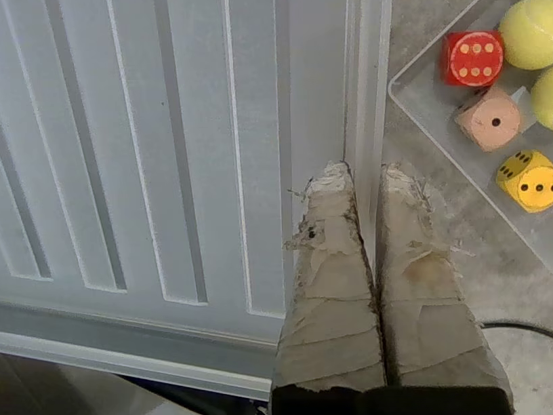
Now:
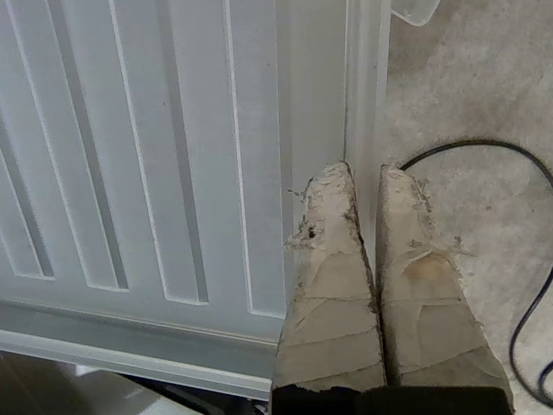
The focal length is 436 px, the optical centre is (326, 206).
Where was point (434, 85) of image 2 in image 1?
[530, 289]
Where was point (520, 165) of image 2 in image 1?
out of view
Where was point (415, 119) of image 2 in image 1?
[505, 309]
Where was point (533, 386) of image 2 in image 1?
out of view
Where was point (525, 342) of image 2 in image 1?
out of view
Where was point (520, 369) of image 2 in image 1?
out of view
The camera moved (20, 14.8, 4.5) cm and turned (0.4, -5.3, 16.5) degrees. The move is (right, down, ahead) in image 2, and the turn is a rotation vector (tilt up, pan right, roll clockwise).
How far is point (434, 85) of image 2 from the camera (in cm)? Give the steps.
Same point in image 1: (530, 289)
Lens distortion: small
Corrected for the turn = (530, 289) rotated by (-0.4, 5.3, -16.5) degrees = (598, 226)
Shift in x = 598 − 434 = 164 px
Pixels from centre = 598 − 326 = 272 px
Depth = (focal length × move right − pixels from centre × move ahead) ÷ shift = (436 × 20 − 272 × 4.5) ÷ 164 = (8720 − 1224) ÷ 164 = 7496 ÷ 164 = 45.7 cm
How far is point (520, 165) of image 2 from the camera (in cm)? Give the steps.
Same point in image 1: out of view, so can't triangulate
Estimated depth ≈ 47.7 cm
